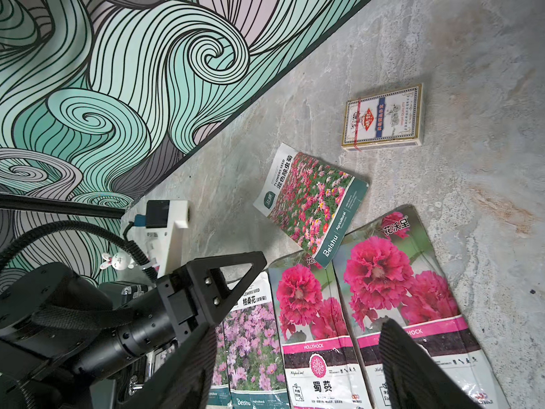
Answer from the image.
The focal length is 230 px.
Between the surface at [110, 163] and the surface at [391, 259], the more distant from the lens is the surface at [110, 163].
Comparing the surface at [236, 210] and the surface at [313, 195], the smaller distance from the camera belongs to the surface at [313, 195].
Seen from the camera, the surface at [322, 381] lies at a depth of 11 in.
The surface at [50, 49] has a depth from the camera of 15 in.
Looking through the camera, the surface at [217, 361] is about 16 in away.
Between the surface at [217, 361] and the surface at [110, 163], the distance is 21 in.
